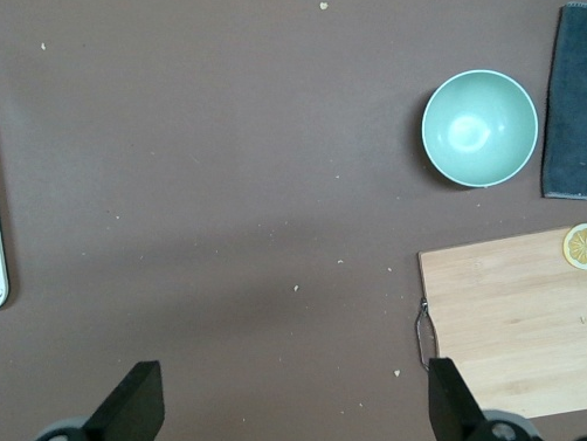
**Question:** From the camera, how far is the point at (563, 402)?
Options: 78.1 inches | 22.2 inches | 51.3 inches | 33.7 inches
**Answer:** 22.2 inches

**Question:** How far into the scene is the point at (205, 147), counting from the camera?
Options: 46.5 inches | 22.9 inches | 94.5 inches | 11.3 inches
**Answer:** 22.9 inches

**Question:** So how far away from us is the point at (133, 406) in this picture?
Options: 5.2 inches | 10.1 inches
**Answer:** 5.2 inches

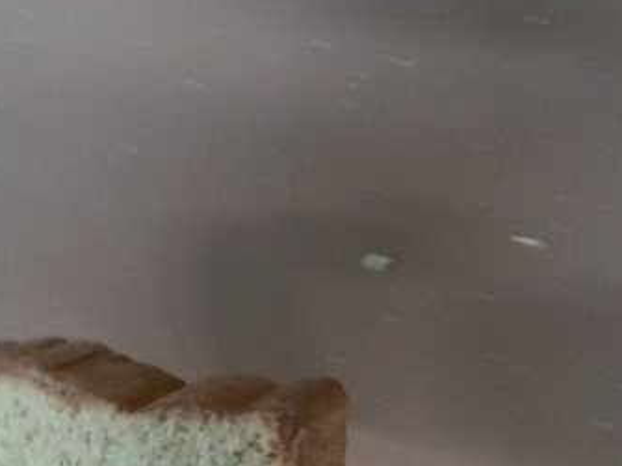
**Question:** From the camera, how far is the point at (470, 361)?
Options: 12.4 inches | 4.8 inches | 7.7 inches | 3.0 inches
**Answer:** 12.4 inches

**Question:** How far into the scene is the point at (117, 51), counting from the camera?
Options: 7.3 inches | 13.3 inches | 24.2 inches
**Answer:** 13.3 inches

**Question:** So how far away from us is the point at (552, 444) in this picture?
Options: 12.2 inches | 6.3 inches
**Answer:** 12.2 inches

